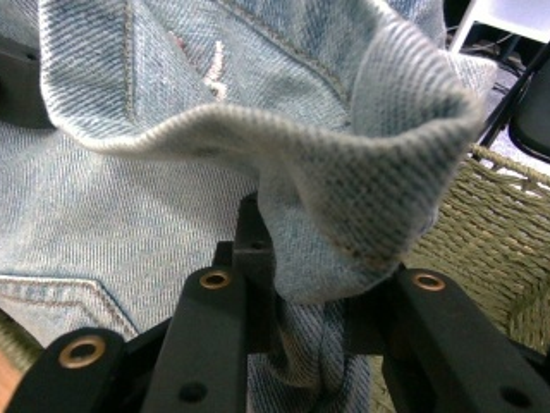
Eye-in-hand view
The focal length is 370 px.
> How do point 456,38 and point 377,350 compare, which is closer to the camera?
point 377,350
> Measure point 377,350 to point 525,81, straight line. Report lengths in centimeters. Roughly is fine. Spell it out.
ninety centimetres
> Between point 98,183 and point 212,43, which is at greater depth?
point 98,183
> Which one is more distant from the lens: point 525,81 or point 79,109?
point 525,81
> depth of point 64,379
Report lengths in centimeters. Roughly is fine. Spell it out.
five centimetres
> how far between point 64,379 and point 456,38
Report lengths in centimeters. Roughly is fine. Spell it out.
one hundred seventy-eight centimetres
